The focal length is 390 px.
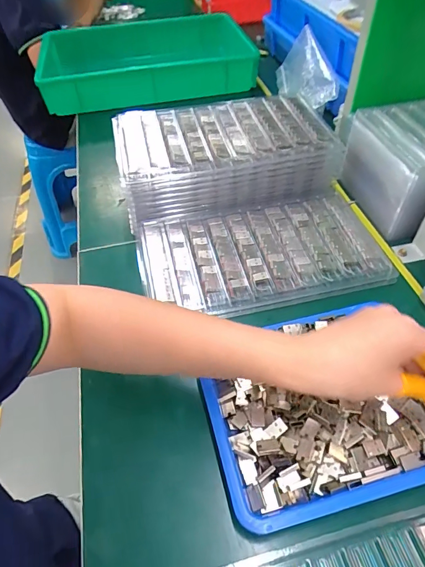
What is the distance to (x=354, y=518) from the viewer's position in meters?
0.32

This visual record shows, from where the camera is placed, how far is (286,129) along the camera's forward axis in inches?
21.53

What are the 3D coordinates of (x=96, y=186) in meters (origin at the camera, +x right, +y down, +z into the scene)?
(-0.184, -0.154, 0.621)

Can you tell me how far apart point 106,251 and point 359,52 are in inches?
17.12

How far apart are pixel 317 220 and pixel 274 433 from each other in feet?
0.97

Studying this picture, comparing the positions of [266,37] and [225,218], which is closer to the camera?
[225,218]

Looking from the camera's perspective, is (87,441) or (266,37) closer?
(87,441)

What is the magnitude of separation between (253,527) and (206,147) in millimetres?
441

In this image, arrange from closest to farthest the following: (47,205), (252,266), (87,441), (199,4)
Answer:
(87,441)
(252,266)
(199,4)
(47,205)

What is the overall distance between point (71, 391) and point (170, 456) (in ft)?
0.78

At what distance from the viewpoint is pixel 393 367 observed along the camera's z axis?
27.7cm

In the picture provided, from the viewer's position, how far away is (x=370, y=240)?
498 millimetres

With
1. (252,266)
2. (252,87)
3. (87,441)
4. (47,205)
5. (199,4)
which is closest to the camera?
(87,441)

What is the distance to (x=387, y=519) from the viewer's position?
0.32 meters

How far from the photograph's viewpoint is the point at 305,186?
561 millimetres

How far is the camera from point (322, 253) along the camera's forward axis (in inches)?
19.07

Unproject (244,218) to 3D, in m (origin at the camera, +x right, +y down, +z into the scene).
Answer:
(0.043, -0.088, 0.535)

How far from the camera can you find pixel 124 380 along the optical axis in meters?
0.41

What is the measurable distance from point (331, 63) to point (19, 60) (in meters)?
0.81

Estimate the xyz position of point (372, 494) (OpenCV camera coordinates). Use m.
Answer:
(0.125, 0.164, 0.305)

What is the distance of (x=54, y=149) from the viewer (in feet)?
4.26

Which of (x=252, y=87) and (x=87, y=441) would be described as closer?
(x=87, y=441)

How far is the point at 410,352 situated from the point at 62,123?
118.3 centimetres
